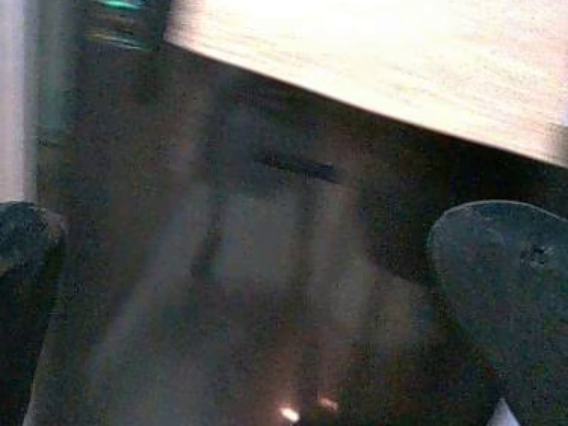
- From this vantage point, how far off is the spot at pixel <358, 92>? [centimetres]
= 46.8
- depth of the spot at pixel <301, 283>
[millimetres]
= 605
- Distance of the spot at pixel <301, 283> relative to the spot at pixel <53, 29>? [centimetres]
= 33.7
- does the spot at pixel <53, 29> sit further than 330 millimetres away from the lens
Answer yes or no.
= Yes
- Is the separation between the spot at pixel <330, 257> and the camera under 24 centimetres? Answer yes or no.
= No
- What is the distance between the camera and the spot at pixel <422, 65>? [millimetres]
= 458
